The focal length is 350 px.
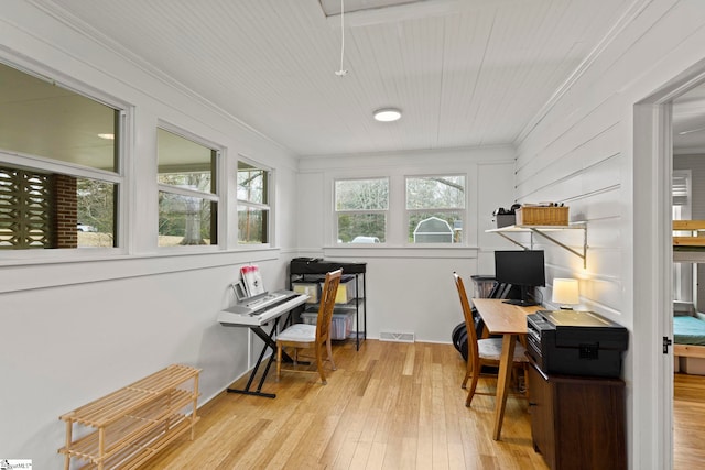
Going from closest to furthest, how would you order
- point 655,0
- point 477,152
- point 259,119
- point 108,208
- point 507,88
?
point 655,0 < point 108,208 < point 507,88 < point 259,119 < point 477,152

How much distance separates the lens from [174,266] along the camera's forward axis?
2543 mm

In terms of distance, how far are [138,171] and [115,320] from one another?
0.95m

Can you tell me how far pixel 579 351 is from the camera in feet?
6.12

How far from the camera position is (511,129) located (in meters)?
3.66

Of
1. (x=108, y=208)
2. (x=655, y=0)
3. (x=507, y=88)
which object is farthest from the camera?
(x=507, y=88)

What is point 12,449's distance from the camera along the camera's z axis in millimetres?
1594

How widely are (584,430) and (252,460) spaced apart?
6.12 feet

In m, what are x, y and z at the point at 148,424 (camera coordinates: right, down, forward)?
(-1.18, 1.10, 2.02)

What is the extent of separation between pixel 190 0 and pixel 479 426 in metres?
3.10

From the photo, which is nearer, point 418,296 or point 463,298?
point 463,298

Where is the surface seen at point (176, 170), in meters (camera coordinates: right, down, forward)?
(-1.37, -0.51, 2.72)

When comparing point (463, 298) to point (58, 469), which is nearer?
point (58, 469)

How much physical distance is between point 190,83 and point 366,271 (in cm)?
298

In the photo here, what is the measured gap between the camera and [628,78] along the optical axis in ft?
5.75

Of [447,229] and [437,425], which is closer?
[437,425]

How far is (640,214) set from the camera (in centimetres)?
170

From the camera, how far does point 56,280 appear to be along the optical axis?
69.0 inches

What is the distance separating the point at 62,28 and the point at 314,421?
2.81 meters

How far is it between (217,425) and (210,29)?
2.57m

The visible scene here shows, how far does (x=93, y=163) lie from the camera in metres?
2.05

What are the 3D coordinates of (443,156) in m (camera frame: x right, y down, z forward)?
(1.17, -1.01, 4.48)

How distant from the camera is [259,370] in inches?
142
